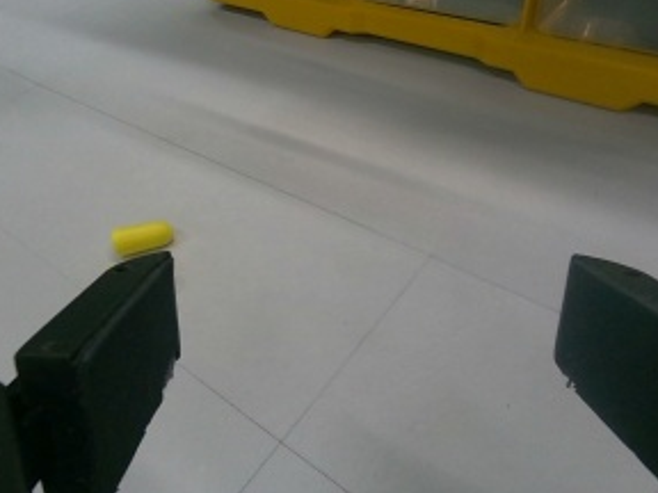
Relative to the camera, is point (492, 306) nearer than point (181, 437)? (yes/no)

no

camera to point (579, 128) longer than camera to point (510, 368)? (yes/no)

yes

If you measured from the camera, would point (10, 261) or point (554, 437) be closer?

point (554, 437)

